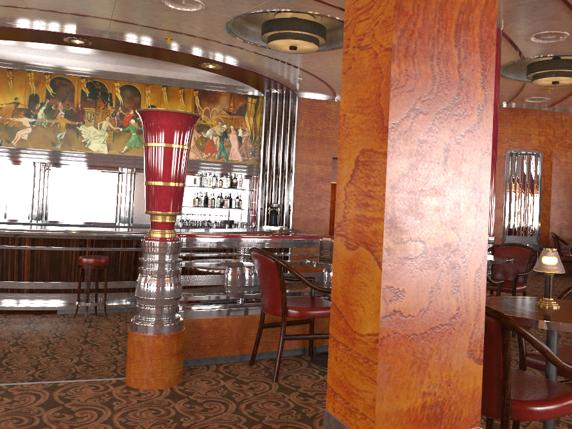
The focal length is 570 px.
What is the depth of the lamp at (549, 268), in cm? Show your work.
Edges: (552, 248), (543, 308)
True span ≈ 26.4 cm
Span in the image = √((552 - 543)² + (308 - 248)²) = 61 px
Depth = focal length · true span / span in the image = 570 · 26.4 / 61 = 246.7 cm
